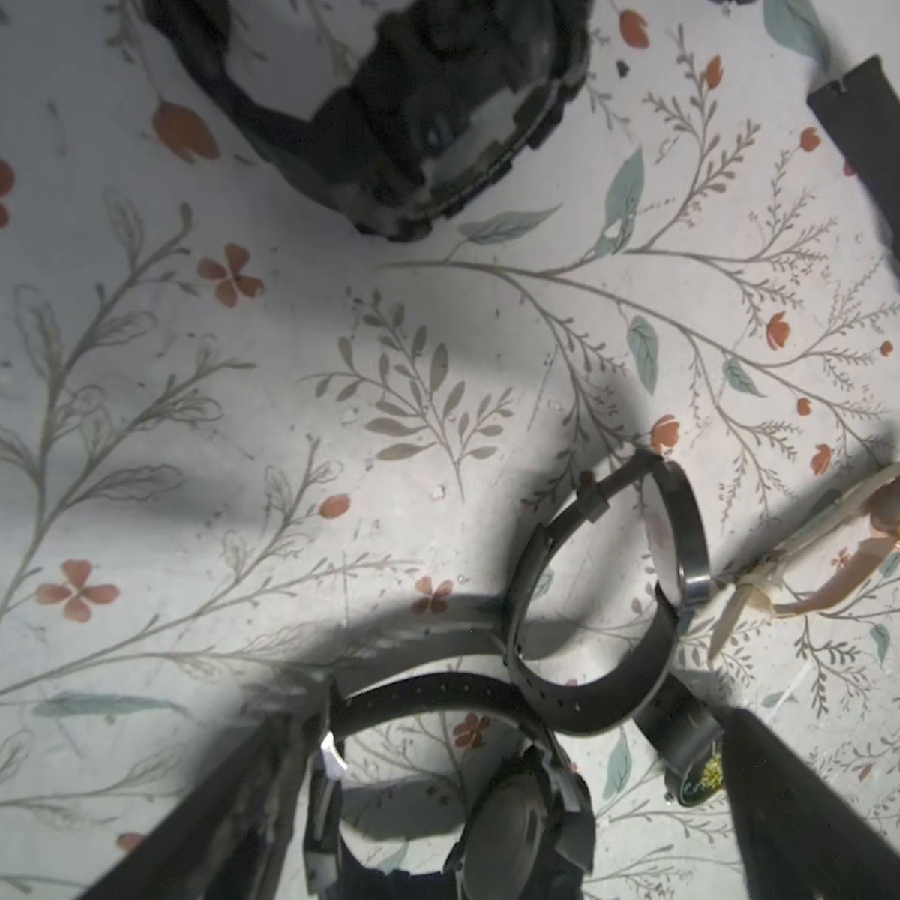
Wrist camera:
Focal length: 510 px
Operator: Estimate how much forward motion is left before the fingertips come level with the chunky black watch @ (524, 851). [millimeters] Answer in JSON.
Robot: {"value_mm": 15}
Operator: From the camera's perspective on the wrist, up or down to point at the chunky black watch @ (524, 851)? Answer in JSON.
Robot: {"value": "down"}
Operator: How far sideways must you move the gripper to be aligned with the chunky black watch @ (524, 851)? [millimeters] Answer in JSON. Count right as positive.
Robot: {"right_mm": 5}
